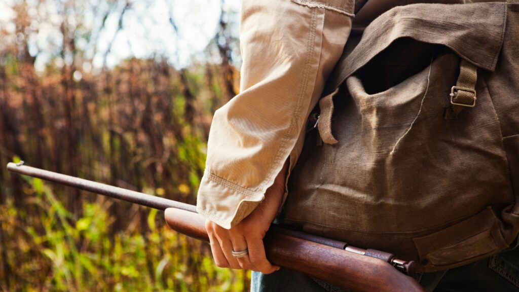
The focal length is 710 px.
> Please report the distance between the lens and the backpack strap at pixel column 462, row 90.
104.1 cm
